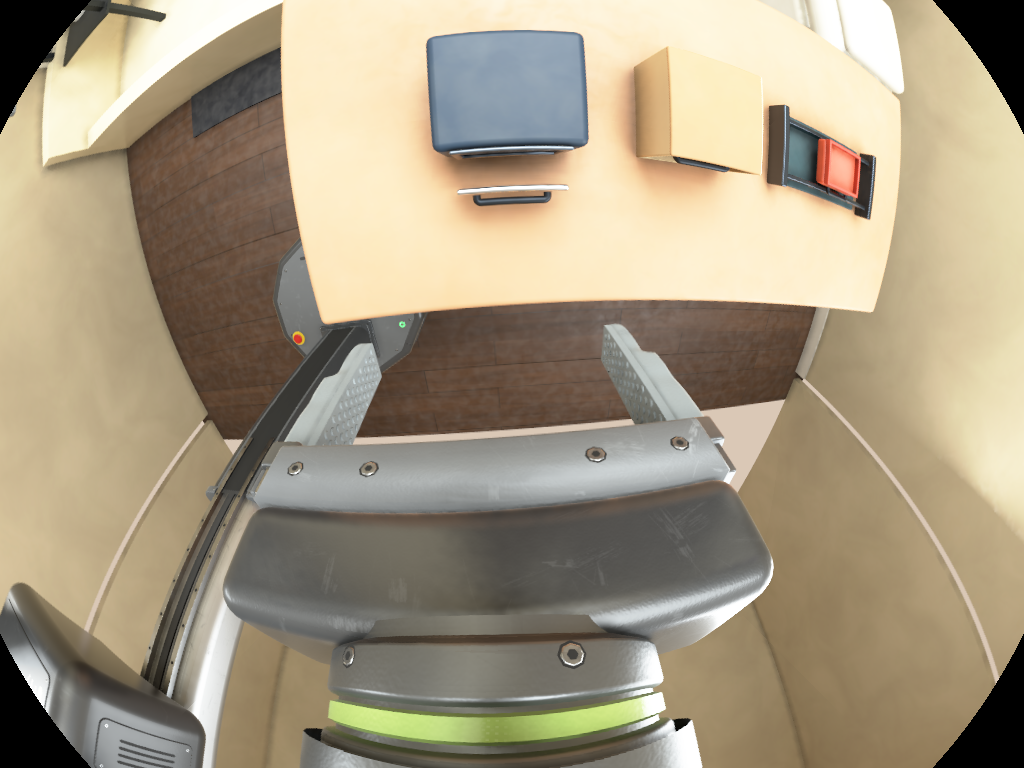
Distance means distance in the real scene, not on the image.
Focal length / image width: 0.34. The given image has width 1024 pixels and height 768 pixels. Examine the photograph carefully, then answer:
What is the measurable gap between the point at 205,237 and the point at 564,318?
1.56 metres

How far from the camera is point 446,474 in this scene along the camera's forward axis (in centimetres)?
6.9

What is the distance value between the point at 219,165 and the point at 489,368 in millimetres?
1435

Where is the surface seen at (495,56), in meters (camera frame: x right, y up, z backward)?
(-0.014, 0.277, -0.196)

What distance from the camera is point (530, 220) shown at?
14.44 inches

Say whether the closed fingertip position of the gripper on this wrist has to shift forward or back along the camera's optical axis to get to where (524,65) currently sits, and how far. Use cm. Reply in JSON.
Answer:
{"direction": "forward", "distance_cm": 4.0}

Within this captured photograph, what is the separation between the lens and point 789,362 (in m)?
1.46

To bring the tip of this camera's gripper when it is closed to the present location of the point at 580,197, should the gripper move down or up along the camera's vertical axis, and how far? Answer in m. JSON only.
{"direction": "up", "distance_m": 0.200}

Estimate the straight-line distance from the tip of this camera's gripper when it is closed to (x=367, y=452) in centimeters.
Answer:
9.6

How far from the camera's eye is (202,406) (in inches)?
54.54

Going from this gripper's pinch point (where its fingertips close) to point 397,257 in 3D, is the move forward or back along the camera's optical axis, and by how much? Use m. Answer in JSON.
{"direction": "forward", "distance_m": 0.218}

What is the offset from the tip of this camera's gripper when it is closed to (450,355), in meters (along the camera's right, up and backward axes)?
(-0.232, 0.097, -1.180)

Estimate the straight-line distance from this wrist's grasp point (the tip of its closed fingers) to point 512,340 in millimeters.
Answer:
1169

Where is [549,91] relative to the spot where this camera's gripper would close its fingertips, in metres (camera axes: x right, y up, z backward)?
(0.043, 0.234, -0.055)

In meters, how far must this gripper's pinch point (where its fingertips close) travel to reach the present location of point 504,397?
1.31

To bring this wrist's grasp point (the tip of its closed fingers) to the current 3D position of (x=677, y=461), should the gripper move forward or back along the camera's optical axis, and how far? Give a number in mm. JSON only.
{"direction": "back", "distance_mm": 95}

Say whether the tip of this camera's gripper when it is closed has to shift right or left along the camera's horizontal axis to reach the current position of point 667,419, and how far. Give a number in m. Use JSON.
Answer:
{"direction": "right", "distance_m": 0.060}

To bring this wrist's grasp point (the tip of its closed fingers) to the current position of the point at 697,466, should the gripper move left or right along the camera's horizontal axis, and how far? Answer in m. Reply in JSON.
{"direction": "right", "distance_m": 0.052}

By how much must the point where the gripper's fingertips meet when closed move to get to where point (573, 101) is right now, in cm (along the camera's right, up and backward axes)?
(6.4, 22.8, -6.1)

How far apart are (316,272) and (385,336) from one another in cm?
63.2
